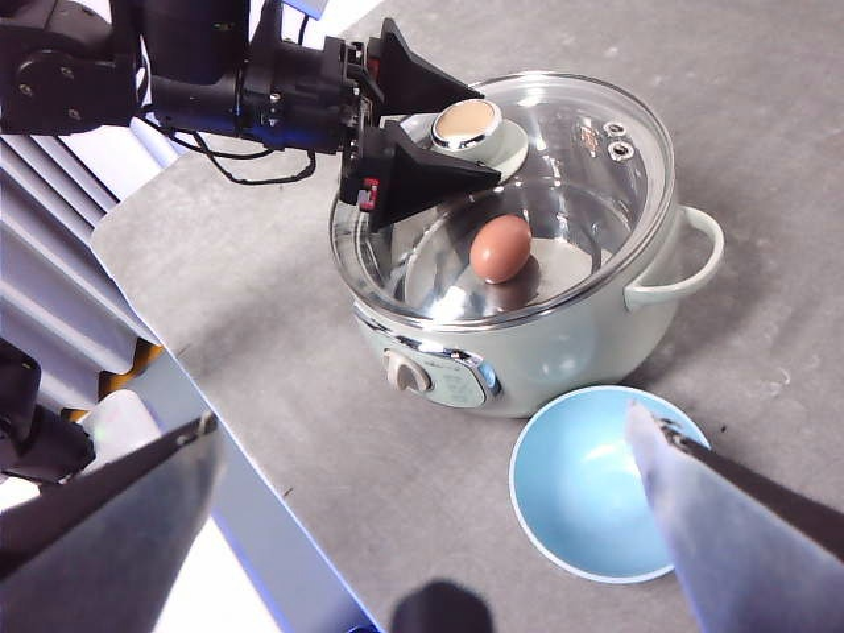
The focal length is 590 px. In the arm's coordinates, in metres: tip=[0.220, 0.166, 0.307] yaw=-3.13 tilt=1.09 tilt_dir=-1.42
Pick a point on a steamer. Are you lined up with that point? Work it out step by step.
Steamer: pixel (567, 348)
Where the gripper would land if it went straight down: below the image
Gap right in the image ≈ 0.038 m
Gap up in the image ≈ 0.156 m
Image right, in the arm's axes = (cos(yaw), sin(yaw)) = (cos(-3.13), sin(-3.13)) = (-1.000, -0.012)
Image up, in the arm's axes = (-sin(yaw), cos(yaw)) = (0.012, -1.000)
Move = gap right * image right + gap up * image up = 0.038 * (-1.000, -0.012) + 0.156 * (0.012, -1.000) = (-0.036, -0.156) m
New position = tip + move = (0.220, 0.166) + (-0.036, -0.156) = (0.184, 0.010) m
Distance to move = sqrt((-0.036)^2 + (-0.156)^2) = 0.160 m
Lined up (within 0.02 m)? 0.160 >= 0.02, so no
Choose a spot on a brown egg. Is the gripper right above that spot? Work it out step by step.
Brown egg: pixel (503, 245)
Where the gripper would land if it went straight down: below the image
Gap right in the image ≈ 0.003 m
Gap up in the image ≈ 0.273 m
Image right, in the arm's axes = (cos(yaw), sin(yaw)) = (cos(-3.13), sin(-3.13)) = (-1.000, -0.012)
Image up, in the arm's axes = (-sin(yaw), cos(yaw)) = (0.012, -1.000)
Move = gap right * image right + gap up * image up = 0.003 * (-1.000, -0.012) + 0.273 * (0.012, -1.000) = (0.000, -0.273) m
New position = tip + move = (0.220, 0.166) + (0.000, -0.273) = (0.220, -0.107) m
Distance to move = sqrt(0.000^2 + (-0.273)^2) = 0.273 m
Lined up (within 0.02 m)? 0.273 >= 0.02, so no
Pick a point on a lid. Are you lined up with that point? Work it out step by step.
Lid: pixel (580, 170)
Where the gripper would land if it went straight down: below the image
Gap right in the image ≈ 0.071 m
Gap up in the image ≈ 0.316 m
Image right, in the arm's axes = (cos(yaw), sin(yaw)) = (cos(-3.13), sin(-3.13)) = (-1.000, -0.012)
Image up, in the arm's axes = (-sin(yaw), cos(yaw)) = (0.012, -1.000)
Move = gap right * image right + gap up * image up = 0.071 * (-1.000, -0.012) + 0.316 * (0.012, -1.000) = (-0.067, -0.317) m
New position = tip + move = (0.220, 0.166) + (-0.067, -0.317) = (0.153, -0.151) m
Distance to move = sqrt((-0.067)^2 + (-0.317)^2) = 0.324 m
Lined up (within 0.02 m)? 0.324 >= 0.02, so no
